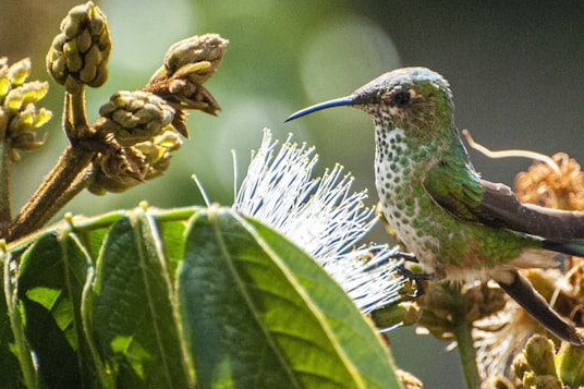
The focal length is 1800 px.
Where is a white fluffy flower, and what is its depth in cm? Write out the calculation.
Location: (319, 219)
Endpoints: (254, 152), (396, 298)
Apparent size = √((396 − 254)² + (298 − 152)²) = 204 px
Physical size ≈ 4.6 cm
Distance from the camera = focal length × physical size ÷ apparent size = 1800 × 4.6 ÷ 204 = 40.6 cm
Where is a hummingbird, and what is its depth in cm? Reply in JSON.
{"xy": [482, 206], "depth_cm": 44.1}
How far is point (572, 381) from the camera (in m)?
0.391
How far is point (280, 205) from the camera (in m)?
0.409
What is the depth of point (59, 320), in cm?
34.8
